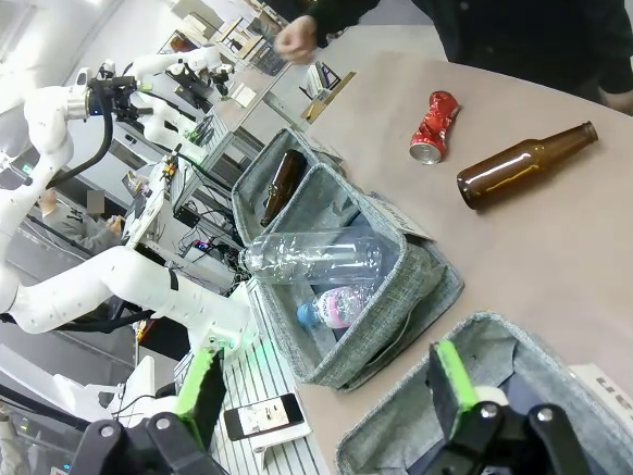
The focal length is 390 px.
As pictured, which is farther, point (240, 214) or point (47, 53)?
point (47, 53)

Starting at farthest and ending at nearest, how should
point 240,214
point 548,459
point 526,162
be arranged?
point 240,214, point 526,162, point 548,459

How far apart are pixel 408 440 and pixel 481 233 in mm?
268

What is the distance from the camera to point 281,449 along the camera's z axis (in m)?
0.70

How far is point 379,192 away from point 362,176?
0.243 ft

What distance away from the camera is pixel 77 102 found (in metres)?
0.78

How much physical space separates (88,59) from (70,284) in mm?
5106

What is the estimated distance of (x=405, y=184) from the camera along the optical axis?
0.63m

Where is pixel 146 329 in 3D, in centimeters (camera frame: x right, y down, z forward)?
(-109.1, 59.0, 230.4)

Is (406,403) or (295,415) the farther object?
(295,415)

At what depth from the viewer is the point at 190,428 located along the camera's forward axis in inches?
3.94

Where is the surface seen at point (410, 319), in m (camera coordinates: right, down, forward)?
(0.118, 0.102, 0.473)

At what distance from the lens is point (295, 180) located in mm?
895

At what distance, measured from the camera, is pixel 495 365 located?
35.7 centimetres

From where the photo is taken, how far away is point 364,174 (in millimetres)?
723

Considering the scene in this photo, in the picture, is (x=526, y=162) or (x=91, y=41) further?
(x=91, y=41)

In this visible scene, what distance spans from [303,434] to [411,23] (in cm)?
324.9

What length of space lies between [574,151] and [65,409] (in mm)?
1179

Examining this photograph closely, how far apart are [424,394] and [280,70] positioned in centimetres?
210.2

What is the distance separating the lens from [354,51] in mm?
3464

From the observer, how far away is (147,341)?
7.687ft

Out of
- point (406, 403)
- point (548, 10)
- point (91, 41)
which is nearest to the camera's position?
point (406, 403)

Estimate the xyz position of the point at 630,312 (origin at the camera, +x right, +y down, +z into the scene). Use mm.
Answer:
(301, 71, 285)
